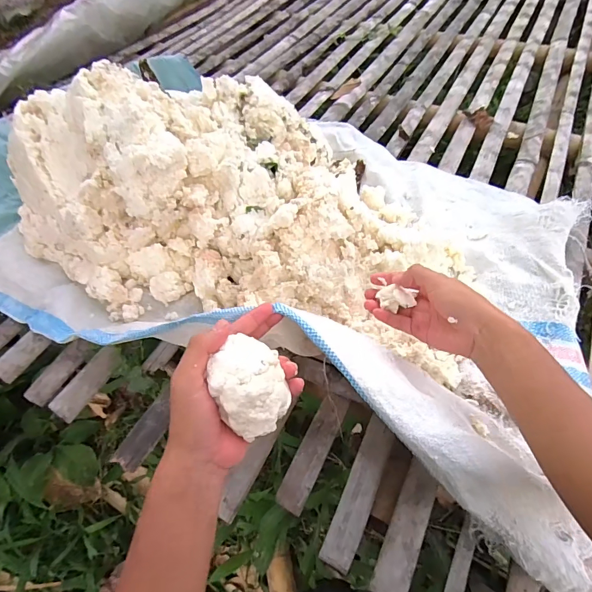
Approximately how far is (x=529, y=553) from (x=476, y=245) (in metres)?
0.461

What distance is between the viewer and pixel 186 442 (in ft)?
1.029

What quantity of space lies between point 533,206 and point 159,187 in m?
0.616

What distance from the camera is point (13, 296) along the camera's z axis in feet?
2.199

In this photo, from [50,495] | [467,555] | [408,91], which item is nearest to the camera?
[467,555]

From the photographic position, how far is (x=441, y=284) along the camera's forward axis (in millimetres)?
442

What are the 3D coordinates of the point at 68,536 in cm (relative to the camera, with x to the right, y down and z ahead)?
(-67.6, 71.7, 117.6)

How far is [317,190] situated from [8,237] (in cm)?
55.7

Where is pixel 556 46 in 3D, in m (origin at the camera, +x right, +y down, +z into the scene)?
(0.692, -0.663, 1.080)

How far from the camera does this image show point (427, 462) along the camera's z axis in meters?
0.388

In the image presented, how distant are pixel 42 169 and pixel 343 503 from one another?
2.141 ft

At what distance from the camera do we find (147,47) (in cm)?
129.5

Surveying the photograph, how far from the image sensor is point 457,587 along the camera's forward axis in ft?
1.394

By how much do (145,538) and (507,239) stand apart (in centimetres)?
66.2

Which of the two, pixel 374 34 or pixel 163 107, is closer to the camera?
pixel 163 107

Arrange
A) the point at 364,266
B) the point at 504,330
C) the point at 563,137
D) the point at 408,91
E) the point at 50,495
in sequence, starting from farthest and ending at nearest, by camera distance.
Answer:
the point at 50,495 → the point at 408,91 → the point at 563,137 → the point at 364,266 → the point at 504,330

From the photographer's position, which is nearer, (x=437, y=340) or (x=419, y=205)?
(x=437, y=340)

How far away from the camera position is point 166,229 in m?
0.632

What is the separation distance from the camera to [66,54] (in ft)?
3.488

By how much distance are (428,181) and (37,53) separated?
976 millimetres

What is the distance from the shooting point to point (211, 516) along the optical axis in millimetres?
328

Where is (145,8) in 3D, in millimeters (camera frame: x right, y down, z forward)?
(-456, -872, 1240)

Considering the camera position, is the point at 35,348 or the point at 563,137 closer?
the point at 35,348
